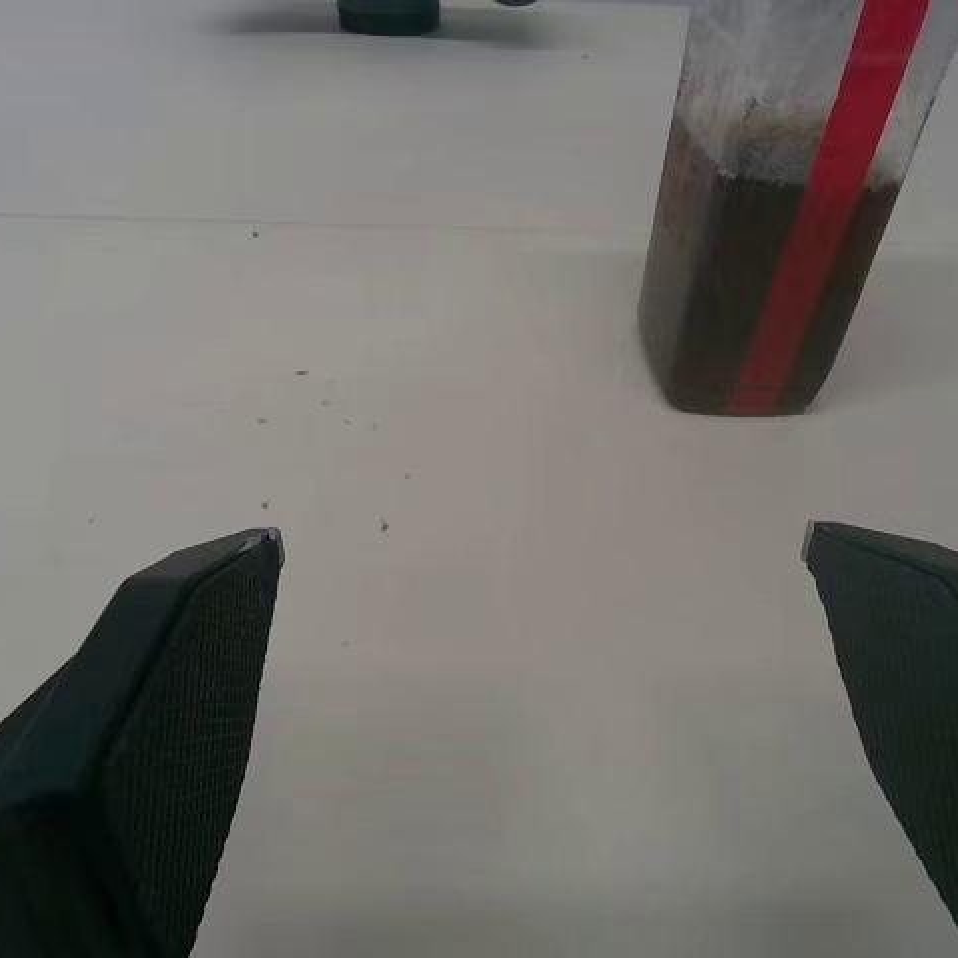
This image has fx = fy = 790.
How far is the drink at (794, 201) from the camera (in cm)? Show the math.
Real span ≈ 5.6 cm
Edge pixels: (658, 179), (889, 217)
Span in pixels = √((889 − 658)² + (217 − 179)²) = 234 px
Depth = focal length × real span / span in pixels = 790 × 5.6 / 234 = 18.9 cm
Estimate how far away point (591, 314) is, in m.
0.24
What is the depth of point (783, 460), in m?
0.19
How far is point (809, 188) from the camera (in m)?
0.17
